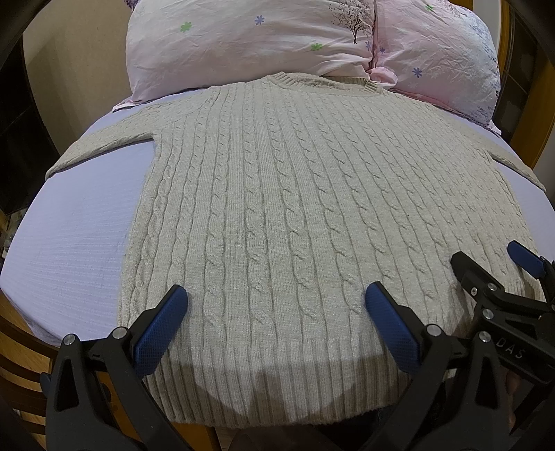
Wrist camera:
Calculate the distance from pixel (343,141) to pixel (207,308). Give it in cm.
About 18.2 cm.
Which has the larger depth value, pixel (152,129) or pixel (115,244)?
That would be pixel (152,129).
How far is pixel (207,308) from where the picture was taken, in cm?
About 10.1 cm from the camera.
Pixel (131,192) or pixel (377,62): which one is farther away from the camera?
I think pixel (377,62).
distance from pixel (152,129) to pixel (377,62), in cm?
Close to 43.5 cm.
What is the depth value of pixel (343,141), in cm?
Roughly 18.8 cm from the viewpoint.
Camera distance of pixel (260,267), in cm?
Maybe 11.5 cm.
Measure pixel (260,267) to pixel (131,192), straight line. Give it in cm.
Somewhere around 13.9 cm.
